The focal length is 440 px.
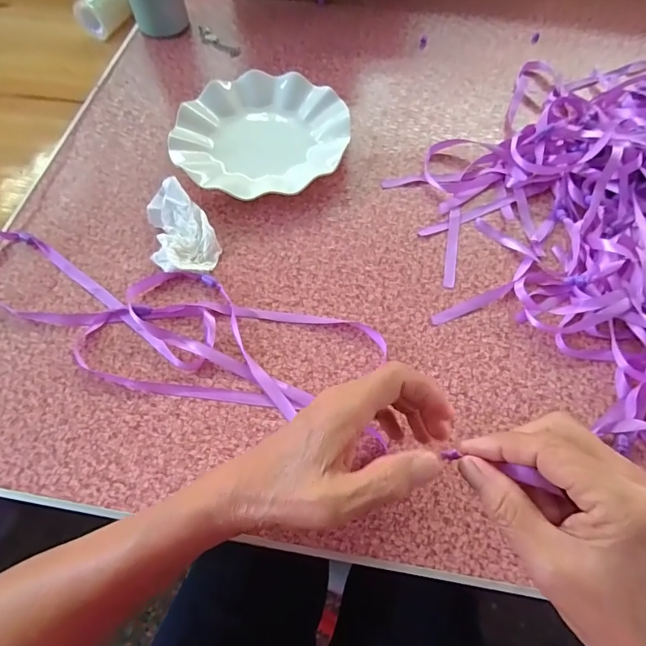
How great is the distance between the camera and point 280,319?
387mm

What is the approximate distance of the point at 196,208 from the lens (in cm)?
42.4

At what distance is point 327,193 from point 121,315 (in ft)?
0.753

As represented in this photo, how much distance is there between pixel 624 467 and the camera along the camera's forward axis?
215mm

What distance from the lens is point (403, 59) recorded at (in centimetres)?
55.2

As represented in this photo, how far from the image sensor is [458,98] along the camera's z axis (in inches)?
20.31

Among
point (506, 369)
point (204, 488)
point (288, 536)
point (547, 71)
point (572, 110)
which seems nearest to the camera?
point (204, 488)

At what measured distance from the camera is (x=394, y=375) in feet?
0.827

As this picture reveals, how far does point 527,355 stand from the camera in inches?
14.44

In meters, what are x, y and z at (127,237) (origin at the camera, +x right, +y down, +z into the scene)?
(-0.187, -0.082, 0.428)

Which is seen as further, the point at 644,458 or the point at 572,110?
the point at 572,110

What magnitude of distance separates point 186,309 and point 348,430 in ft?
0.701

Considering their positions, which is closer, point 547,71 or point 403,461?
point 403,461

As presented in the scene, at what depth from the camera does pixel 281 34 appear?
57.2 cm

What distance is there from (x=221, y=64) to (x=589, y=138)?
16.98 inches

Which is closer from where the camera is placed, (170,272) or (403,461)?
(403,461)

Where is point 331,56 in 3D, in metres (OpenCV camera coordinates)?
(0.012, -0.336, 0.552)

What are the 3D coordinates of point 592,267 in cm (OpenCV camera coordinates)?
(24.0, -4.9, 38.4)

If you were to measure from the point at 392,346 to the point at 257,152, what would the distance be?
0.258 m

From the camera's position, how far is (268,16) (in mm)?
591

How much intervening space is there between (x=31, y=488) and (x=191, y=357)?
144mm

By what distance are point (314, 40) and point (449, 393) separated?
1.599 ft

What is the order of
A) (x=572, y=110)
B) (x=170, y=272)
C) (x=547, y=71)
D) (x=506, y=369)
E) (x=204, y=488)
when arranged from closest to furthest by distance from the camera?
(x=204, y=488) < (x=506, y=369) < (x=170, y=272) < (x=572, y=110) < (x=547, y=71)
